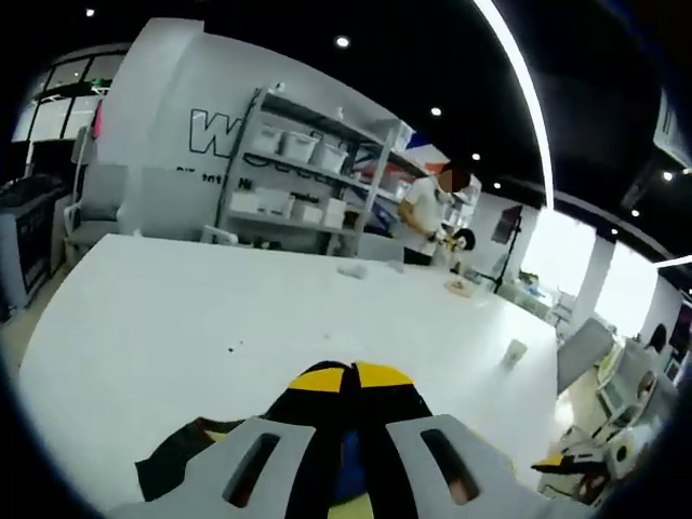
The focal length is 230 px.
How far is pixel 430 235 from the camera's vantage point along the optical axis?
5.395ft

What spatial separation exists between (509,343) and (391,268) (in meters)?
0.79

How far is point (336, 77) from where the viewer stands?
2264 millimetres

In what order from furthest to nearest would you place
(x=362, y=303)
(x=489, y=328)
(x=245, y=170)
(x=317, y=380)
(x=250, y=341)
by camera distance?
(x=245, y=170) > (x=489, y=328) > (x=362, y=303) > (x=250, y=341) > (x=317, y=380)

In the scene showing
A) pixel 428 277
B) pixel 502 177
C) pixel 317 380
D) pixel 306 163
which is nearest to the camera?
pixel 317 380

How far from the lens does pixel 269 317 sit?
508mm

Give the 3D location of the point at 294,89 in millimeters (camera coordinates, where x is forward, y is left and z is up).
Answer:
(2073, 644, 1969)

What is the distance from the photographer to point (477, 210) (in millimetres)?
4999

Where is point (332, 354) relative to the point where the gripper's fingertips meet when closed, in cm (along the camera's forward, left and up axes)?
(33.2, 3.5, -15.0)

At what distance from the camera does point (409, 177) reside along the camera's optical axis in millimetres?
3464

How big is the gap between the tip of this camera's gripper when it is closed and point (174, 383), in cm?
31.5

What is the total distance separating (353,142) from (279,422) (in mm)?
3090

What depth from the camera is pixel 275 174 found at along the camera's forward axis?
2.40 metres

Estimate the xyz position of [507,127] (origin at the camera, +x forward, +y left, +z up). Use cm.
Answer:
(253.0, -247.6, 207.8)

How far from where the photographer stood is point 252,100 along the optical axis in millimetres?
1872

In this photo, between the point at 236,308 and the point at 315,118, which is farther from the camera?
the point at 315,118

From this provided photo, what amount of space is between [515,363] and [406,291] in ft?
1.90

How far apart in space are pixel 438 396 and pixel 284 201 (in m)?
2.14

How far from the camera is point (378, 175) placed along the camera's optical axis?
7.993ft

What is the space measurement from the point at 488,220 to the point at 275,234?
4.80 meters

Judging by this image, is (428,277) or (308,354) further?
(428,277)

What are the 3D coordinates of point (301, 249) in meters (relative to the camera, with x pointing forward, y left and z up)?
(2.872, 0.622, 0.127)

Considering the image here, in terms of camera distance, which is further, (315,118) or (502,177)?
(502,177)

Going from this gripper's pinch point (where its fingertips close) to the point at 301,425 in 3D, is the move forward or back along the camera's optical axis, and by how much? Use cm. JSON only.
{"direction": "back", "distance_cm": 6.7}

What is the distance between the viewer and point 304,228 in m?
2.78

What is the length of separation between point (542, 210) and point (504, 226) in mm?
3873

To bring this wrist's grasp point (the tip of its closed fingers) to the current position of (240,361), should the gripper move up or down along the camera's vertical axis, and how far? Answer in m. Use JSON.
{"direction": "down", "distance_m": 0.130}
